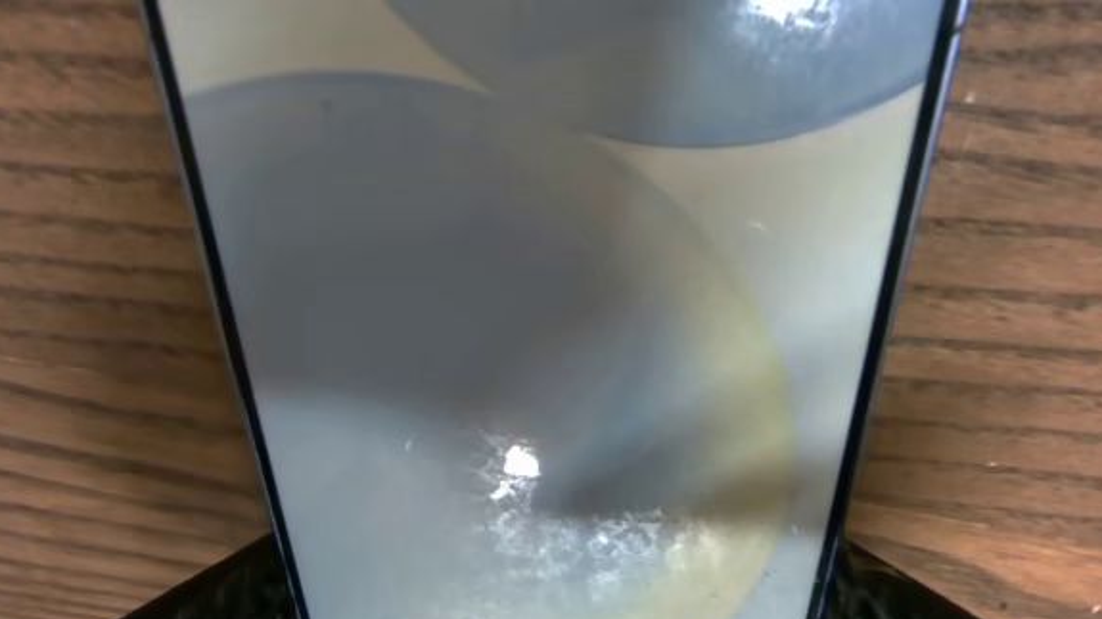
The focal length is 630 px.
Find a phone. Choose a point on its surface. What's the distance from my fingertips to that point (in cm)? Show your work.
Where the fingertips would meet: pixel (557, 566), depth ≈ 9.5 cm
Phone: pixel (554, 204), depth ≈ 6.6 cm
Forward = object depth - fingertip depth = 6.6 - 9.5 = -2.9 cm
Right of the fingertips ≈ 0.0 cm
Down from the fingertips ≈ -4.9 cm
Straight-line distance = sqrt(forward^2 + right^2 + down^2) = sqrt((-2.9)^2 + 0.0^2 + (-4.9)^2) = 5.7 cm
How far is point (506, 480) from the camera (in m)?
0.080
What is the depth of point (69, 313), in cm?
8.0
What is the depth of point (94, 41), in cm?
6.7
